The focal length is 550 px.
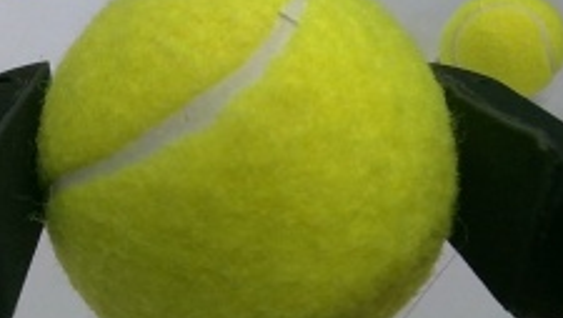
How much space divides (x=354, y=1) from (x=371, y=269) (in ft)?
0.133

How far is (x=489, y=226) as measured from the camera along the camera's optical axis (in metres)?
0.096

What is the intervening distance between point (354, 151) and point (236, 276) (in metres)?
0.024

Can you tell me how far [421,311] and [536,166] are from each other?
198 mm

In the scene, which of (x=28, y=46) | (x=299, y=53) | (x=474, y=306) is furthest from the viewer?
(x=28, y=46)

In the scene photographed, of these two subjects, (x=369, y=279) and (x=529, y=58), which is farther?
(x=529, y=58)

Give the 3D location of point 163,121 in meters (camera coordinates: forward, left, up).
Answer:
(0.075, 0.017, 0.005)

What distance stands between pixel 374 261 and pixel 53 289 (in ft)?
0.632

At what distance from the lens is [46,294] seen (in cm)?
22.8

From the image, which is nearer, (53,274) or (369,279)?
(369,279)

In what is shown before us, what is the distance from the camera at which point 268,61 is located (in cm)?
7.4

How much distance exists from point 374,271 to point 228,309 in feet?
0.070

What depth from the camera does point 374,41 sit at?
0.083 m

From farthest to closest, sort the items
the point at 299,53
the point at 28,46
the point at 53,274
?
1. the point at 28,46
2. the point at 53,274
3. the point at 299,53

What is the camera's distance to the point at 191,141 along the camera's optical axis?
0.239ft

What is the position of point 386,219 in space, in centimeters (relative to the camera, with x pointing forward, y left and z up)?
(8.0, -1.4, -0.8)

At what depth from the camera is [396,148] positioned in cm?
8.0

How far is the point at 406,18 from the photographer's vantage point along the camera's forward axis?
39.3cm

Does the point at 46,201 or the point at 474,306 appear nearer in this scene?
the point at 46,201

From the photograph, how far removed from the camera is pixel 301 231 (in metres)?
0.075

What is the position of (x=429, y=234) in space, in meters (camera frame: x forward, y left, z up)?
(0.086, -0.022, -0.011)

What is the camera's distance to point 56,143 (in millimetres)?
84

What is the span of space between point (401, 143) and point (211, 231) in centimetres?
3.0
